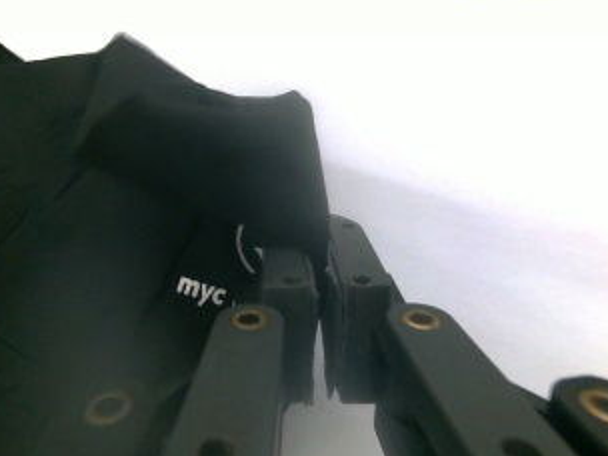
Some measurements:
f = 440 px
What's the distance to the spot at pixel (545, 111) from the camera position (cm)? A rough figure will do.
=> Estimated at 21 centimeters.
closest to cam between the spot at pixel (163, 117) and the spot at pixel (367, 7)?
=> The spot at pixel (163, 117).
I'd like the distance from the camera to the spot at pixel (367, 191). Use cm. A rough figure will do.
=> Somewhere near 18 centimeters.
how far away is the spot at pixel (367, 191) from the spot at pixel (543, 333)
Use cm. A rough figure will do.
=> 8 centimeters
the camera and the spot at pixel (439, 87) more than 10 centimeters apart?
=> yes
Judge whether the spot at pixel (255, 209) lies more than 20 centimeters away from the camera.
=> no
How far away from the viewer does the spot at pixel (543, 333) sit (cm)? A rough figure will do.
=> 15 centimeters from the camera.
